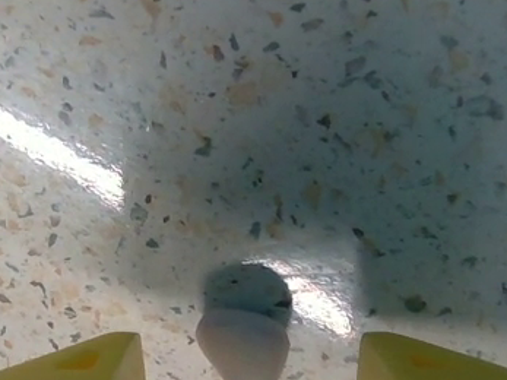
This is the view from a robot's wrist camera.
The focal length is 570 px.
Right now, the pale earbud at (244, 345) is 0.2 in from the gripper tips.
